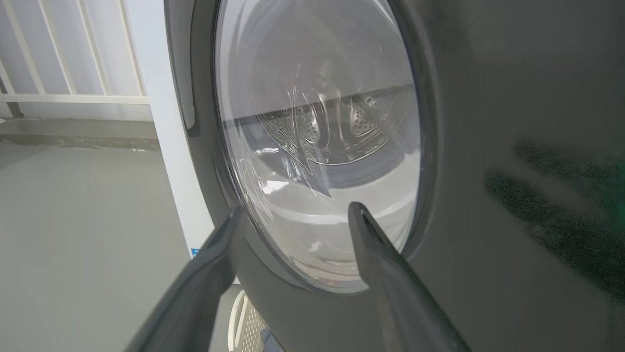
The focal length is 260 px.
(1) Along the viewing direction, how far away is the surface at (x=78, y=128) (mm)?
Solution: Roughly 1209 millimetres.
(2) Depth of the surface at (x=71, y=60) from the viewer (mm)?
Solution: Roughly 1063 millimetres.
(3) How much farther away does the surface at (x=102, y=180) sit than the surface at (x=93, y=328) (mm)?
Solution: Roughly 467 millimetres.
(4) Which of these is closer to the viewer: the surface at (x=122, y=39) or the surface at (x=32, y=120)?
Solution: The surface at (x=122, y=39).
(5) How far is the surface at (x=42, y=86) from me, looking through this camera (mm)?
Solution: Roughly 1105 millimetres.
